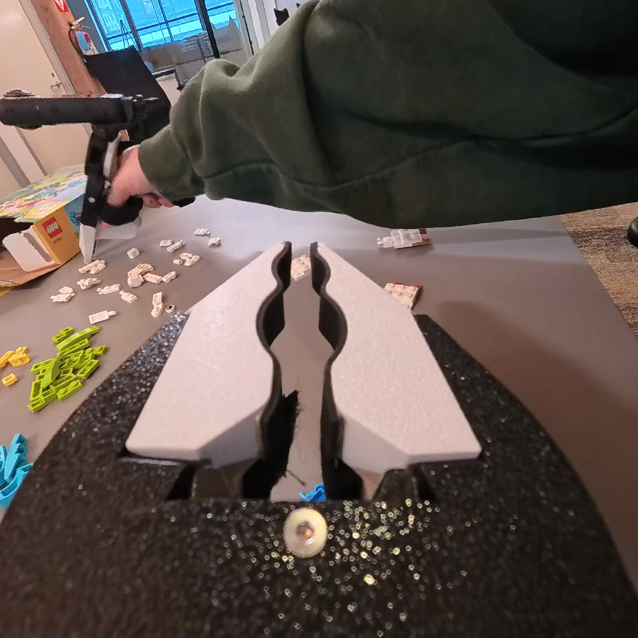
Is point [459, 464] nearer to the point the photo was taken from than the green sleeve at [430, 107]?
Yes
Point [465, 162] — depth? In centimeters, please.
Point [465, 162] sits about 23.6 centimeters away.
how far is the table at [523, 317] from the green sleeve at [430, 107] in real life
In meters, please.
It's about 0.146 meters.
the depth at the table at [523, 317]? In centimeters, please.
The depth is 24.5 centimeters.
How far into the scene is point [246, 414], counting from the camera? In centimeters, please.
7.1 centimeters from the camera.
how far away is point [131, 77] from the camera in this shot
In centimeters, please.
It's 220.3 centimeters away.
